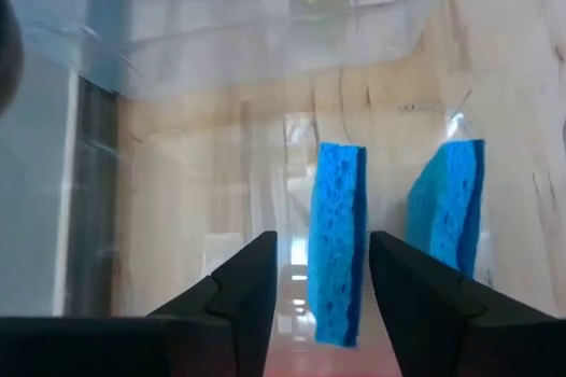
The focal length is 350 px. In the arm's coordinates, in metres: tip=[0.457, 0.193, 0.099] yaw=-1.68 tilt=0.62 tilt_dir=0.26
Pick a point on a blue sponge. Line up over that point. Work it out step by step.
Blue sponge: pixel (338, 205)
Spot straight below the gripper: (326, 249)
Error right in the picture: about 0.005 m
Error up in the picture: about 0.013 m
Picture right, in the arm's axes = (cos(yaw), sin(yaw)) = (cos(-1.68), sin(-1.68)) = (-0.109, -0.994)
Picture up, in the arm's axes = (-sin(yaw), cos(yaw)) = (0.994, -0.109)
Move = error right * picture right + error up * picture up = 0.005 * (-0.109, -0.994) + 0.013 * (0.994, -0.109) = (0.012, -0.006) m
New position = tip + move = (0.457, 0.193) + (0.012, -0.006) = (0.469, 0.187) m
Distance to move = sqrt(0.012^2 + (-0.006)^2) = 0.013 m
Lined up before moving (within 0.02 m)? 0.013 < 0.02, so yes
